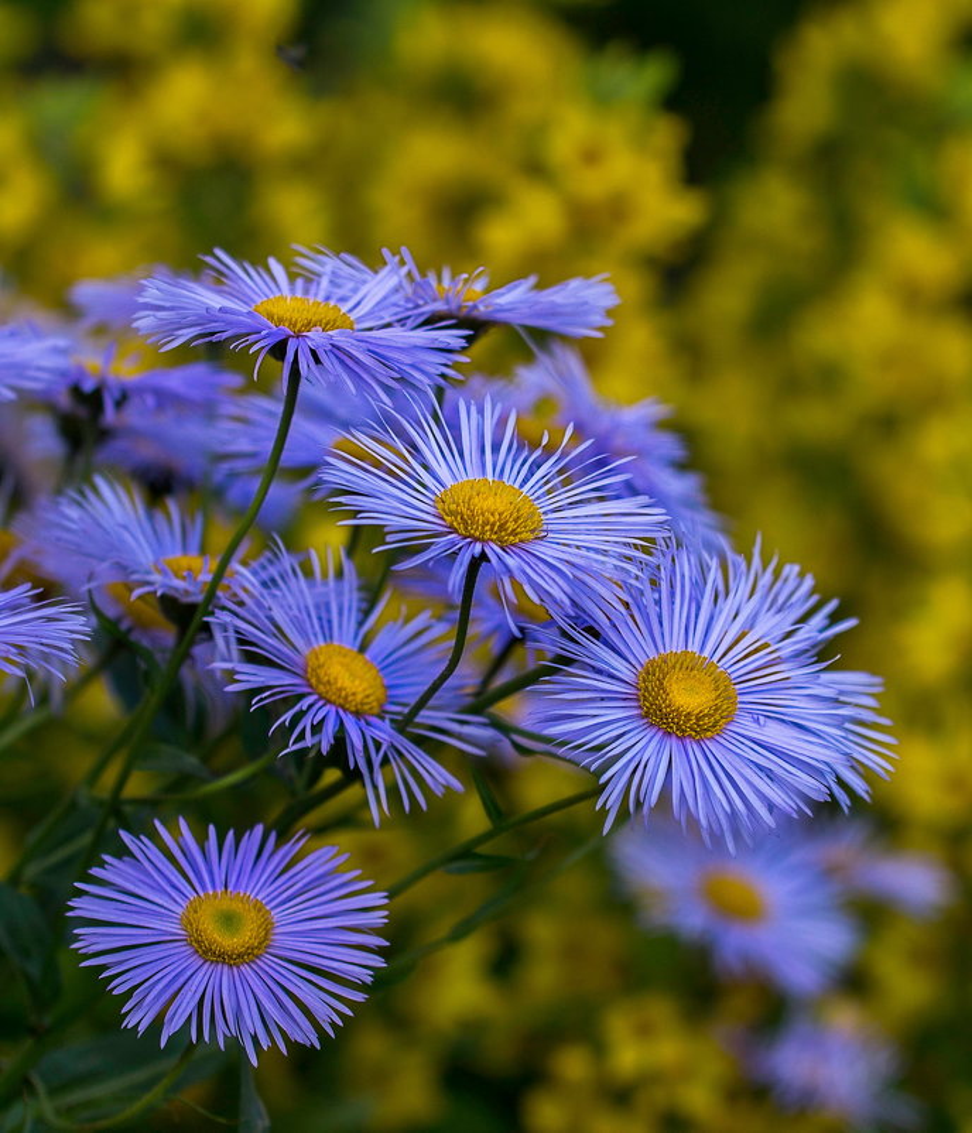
Prompt: Depth reading at the green stem at pixel column 197, row 616?
A. 0.29 m
B. 0.76 m
C. 0.18 m
D. 0.47 m
Response: A

Prompt: Find the distance between the green leaf at pixel column 479, row 863 and the camera.
A. 0.46 m
B. 0.66 m
C. 0.32 m
Response: C

Prompt: need distance the green stem at pixel column 197, row 616 to the yellow disc floret at pixel column 490, row 512
A. 0.09 m
B. 0.04 m
Response: B

Prompt: Distance of pixel column 134, row 423 from the lens?
A. 0.38 m
B. 1.09 m
C. 0.22 m
D. 0.65 m
Response: A

Prompt: How far from the camera would you say the purple aster flower at pixel column 711, row 698 is?
A. 0.31 m
B. 0.06 m
C. 0.18 m
D. 0.11 m
Response: A

Prompt: At what distance from the camera does the yellow disc floret at pixel column 490, row 512 appear?
A. 0.16 m
B. 0.30 m
Response: B

